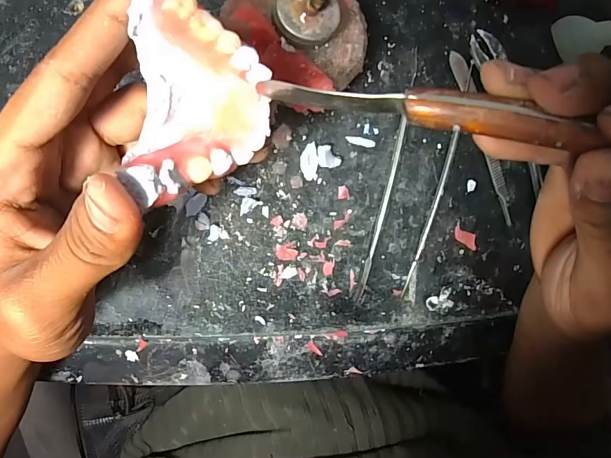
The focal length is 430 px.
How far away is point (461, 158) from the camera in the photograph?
0.904 feet

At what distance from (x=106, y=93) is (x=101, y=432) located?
0.354m

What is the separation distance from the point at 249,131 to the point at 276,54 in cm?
6.6

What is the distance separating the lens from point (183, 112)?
0.429 feet

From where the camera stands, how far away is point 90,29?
100 mm

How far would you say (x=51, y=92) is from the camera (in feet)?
0.334

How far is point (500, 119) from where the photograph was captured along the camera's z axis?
0.107 metres

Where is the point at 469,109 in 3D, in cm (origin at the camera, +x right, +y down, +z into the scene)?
(4.7, -3.2, 10.9)

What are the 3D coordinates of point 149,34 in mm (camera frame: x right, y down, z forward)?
(-42, -59, 112)

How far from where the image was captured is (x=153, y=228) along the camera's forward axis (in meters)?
0.237

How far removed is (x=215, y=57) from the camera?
123 mm

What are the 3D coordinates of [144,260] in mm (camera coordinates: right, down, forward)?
(-94, 19, 238)

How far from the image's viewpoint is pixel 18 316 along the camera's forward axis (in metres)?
0.108

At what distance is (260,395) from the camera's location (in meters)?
0.303
